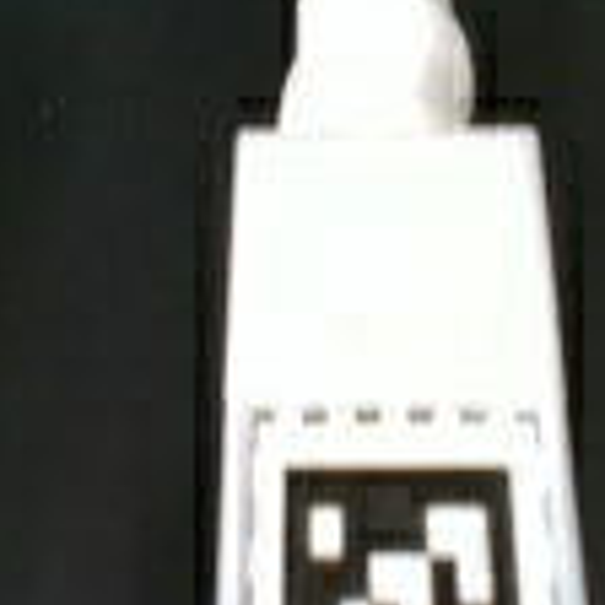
Is point (164,45) located more distant from the camera compared to point (213,569)? (Y/N) Y
how far apart point (278,2) and point (213,569)
In inches, please. A rough figure will do. Write numbers in words. two inches
What's the distance to point (143,180) from the camera position? In inches, please. A rough figure will do. Write numbers in words. five inches
Point (148,159) and point (569,424): which one is nearer to the camera? point (569,424)
